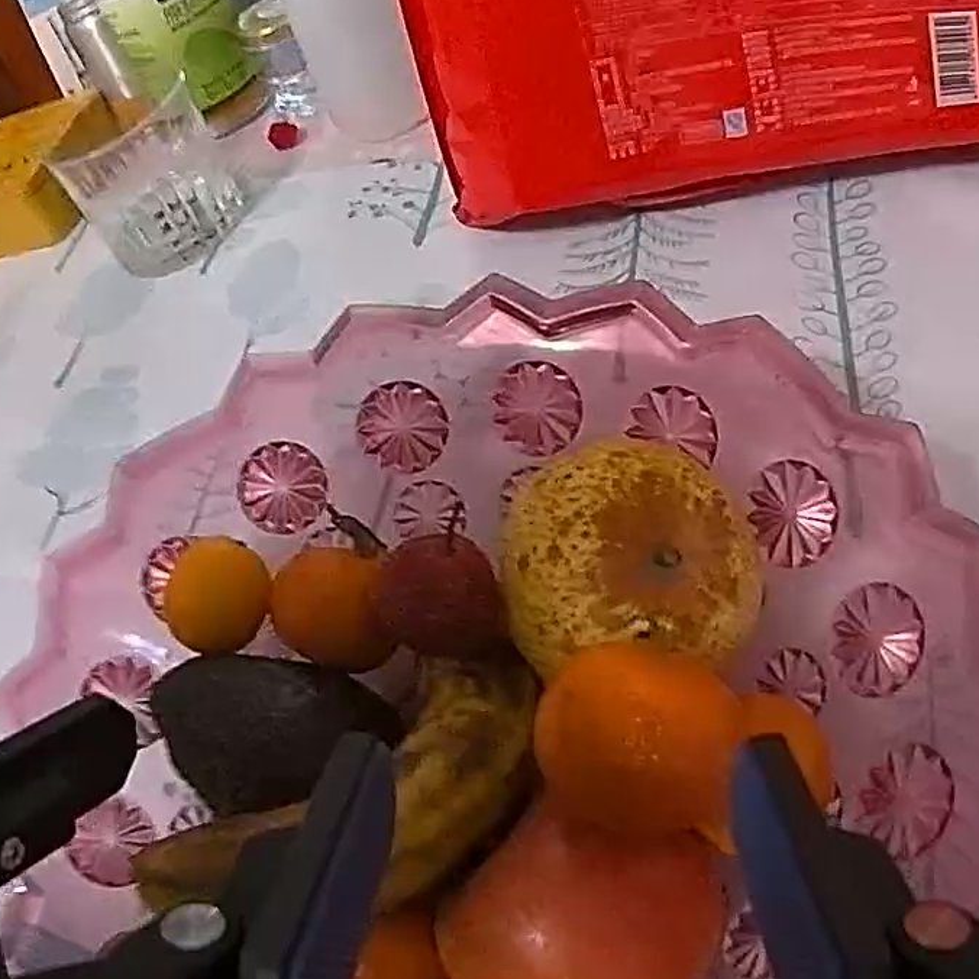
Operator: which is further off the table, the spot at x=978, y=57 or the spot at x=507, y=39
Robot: The spot at x=507, y=39.
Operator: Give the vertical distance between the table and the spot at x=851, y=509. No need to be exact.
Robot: 0.05 m.
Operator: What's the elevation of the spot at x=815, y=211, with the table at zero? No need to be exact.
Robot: 0.00 m.
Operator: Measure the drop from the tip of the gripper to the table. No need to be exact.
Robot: 0.13 m.
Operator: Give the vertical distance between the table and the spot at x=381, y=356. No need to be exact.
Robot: 0.06 m.
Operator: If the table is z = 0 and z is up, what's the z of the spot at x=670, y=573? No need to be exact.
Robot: 0.07 m.
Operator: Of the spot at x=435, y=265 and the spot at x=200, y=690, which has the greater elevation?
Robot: The spot at x=200, y=690.
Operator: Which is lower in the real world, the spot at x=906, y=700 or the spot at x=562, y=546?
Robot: The spot at x=906, y=700.
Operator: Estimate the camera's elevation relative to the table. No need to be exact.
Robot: 0.26 m.
